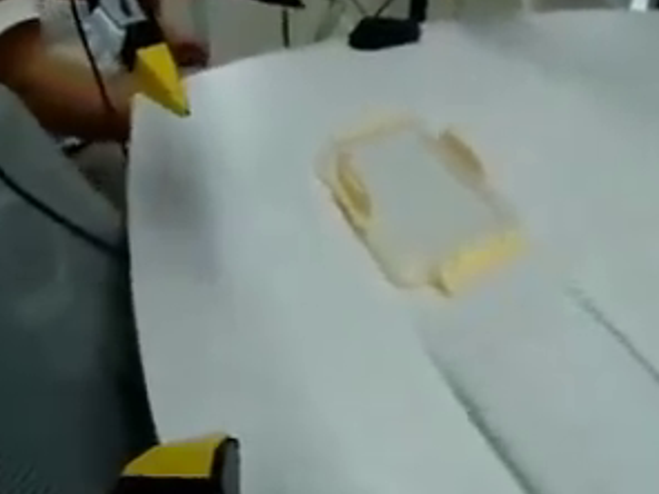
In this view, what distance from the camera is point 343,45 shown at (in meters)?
0.61

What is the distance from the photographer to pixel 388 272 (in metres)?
0.31

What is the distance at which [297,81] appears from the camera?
0.54m

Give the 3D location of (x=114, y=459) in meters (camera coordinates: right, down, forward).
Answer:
(-0.148, 0.129, 0.259)

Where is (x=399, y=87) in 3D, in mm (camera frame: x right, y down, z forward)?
(71, -176, 500)

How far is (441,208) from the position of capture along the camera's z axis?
350 mm

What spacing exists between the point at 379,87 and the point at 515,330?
33.7cm

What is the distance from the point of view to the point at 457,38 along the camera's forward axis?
1.986 feet

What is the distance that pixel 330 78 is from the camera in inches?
21.07

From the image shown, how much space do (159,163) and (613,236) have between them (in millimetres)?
419

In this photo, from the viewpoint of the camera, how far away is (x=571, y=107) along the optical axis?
1.459 ft

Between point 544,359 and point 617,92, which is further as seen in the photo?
point 617,92

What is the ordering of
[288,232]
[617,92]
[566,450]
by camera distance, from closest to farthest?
[566,450]
[288,232]
[617,92]

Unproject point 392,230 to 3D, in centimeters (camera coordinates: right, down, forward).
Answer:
(4.6, -1.2, 33.9)

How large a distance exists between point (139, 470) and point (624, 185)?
0.40 metres

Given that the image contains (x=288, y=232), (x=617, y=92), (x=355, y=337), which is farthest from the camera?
(x=617, y=92)

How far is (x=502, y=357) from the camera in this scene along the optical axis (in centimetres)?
25.4

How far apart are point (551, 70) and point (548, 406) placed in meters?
0.46

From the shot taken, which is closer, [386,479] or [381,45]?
[386,479]

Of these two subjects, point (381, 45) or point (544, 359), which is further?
point (381, 45)

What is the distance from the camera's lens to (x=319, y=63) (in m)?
0.57

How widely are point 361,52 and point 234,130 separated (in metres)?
0.23

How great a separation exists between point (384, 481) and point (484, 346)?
10.1 centimetres
